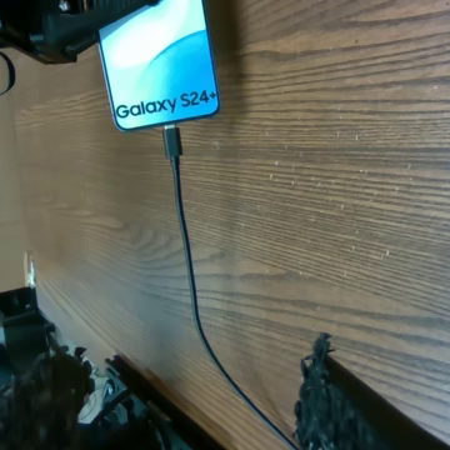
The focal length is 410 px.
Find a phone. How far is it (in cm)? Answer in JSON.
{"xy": [156, 56], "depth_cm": 27.3}
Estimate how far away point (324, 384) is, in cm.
8.0
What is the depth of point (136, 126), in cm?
28.1
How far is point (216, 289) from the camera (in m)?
0.373
